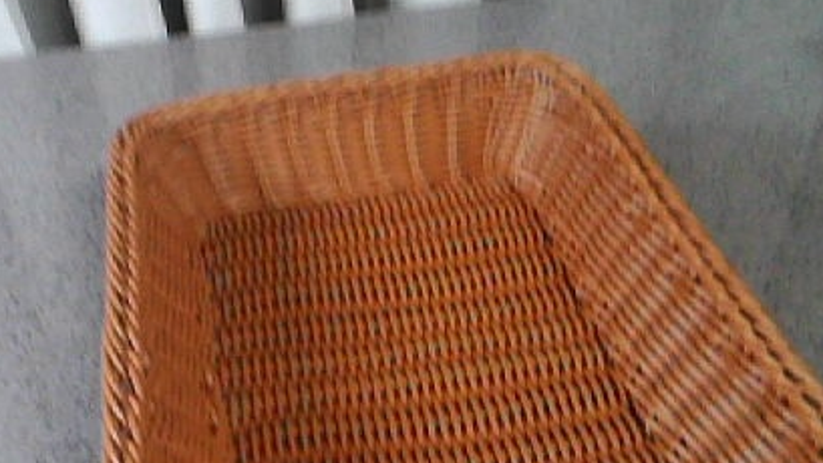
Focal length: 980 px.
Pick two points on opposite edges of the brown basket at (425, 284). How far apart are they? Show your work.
Real span ≈ 24.6 cm
Edges: (104, 385), (804, 366)
Apparent span = √((804 − 104)² + (385 − 366)²) = 700 px
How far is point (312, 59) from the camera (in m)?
0.65
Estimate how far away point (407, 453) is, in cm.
39.2
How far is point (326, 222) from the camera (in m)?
0.51
